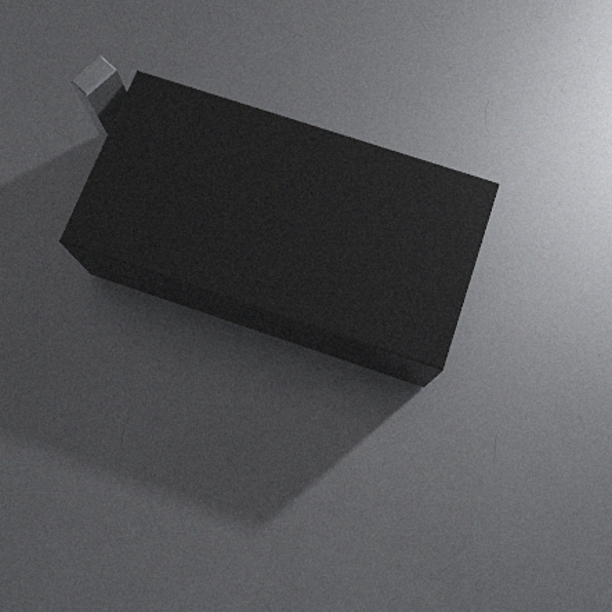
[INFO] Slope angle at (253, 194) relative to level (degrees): 0°
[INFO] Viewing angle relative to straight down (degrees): 16°
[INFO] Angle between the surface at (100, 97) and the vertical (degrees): 0°
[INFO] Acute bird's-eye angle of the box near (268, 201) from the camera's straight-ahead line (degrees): 72°
